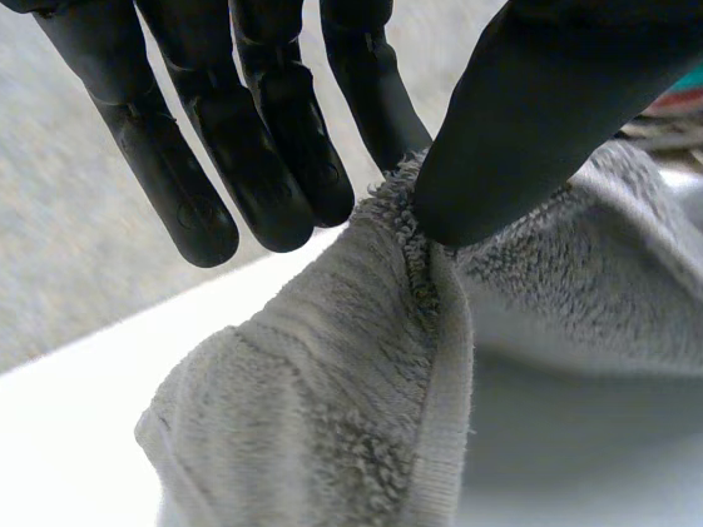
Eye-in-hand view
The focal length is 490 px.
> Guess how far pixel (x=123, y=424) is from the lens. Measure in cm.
about 39.5 cm
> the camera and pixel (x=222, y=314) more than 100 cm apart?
no
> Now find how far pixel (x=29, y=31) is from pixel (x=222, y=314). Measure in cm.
about 38.5 cm
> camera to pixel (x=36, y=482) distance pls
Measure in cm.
about 35.3 cm
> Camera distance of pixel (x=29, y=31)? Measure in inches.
about 21.0 in
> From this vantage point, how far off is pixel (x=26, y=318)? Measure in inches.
about 23.0 in
